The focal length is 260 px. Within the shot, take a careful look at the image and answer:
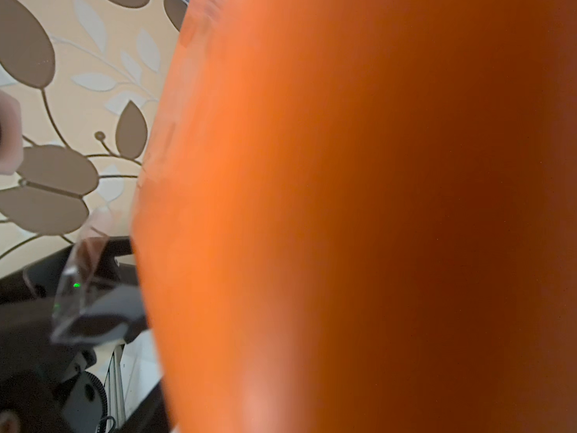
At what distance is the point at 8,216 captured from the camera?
427 mm

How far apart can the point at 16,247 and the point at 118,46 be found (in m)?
0.41

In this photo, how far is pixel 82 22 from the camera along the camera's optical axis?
0.48m

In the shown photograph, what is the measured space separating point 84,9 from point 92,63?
0.303ft

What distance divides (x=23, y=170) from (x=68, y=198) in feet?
0.26

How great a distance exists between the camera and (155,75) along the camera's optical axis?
55.8cm

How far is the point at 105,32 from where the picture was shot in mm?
500

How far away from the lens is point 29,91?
43.6 cm

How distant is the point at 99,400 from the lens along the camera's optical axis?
0.11m

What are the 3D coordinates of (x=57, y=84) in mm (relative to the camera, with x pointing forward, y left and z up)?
(459, 431, 230)

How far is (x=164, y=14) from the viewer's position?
22.14 inches

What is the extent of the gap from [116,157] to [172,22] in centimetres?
31.5

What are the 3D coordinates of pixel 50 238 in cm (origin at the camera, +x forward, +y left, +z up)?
(46.2, 44.5, -3.8)

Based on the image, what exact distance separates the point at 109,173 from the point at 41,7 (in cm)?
29.0

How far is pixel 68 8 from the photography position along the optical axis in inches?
18.23

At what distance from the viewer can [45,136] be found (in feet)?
1.48

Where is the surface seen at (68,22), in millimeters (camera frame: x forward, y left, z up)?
(464, 417, 340)
